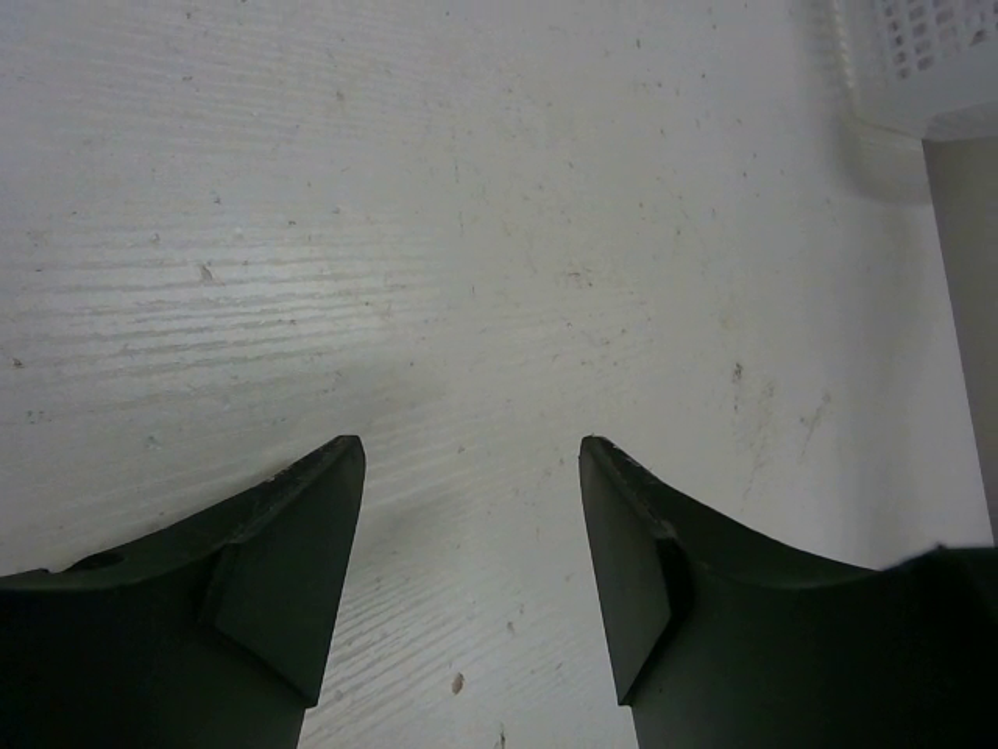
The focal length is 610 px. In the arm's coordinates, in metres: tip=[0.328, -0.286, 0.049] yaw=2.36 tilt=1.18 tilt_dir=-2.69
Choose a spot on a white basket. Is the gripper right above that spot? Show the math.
White basket: at (920, 55)
Where the gripper would land: (394, 457)
Error right in the picture ~ 0.338 m
Error up in the picture ~ 0.262 m
Picture right, in the arm's axes = (cos(yaw), sin(yaw)) = (cos(2.36), sin(2.36)) = (-0.710, 0.704)
Picture up, in the arm's axes = (-sin(yaw), cos(yaw)) = (-0.704, -0.710)
Move = error right * picture right + error up * picture up = 0.338 * (-0.710, 0.704) + 0.262 * (-0.704, -0.710) = (-0.424, 0.052) m
New position = tip + move = (0.328, -0.286) + (-0.424, 0.052) = (-0.096, -0.234) m
Distance to move = sqrt((-0.424)**2 + 0.052**2) = 0.427 m
Lined up (within 0.02 m)? 0.427 >= 0.02, so no
